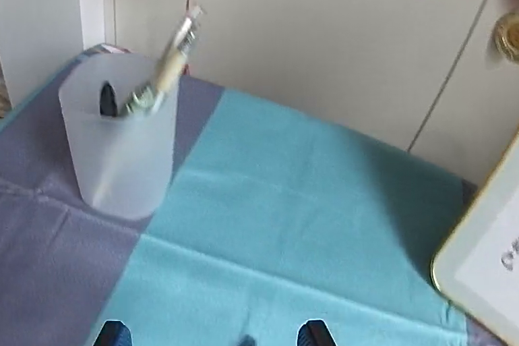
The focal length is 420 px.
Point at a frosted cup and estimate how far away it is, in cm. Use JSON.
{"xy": [120, 159], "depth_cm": 24.5}
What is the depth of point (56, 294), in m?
0.252
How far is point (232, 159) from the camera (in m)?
0.339
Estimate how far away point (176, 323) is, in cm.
25.2
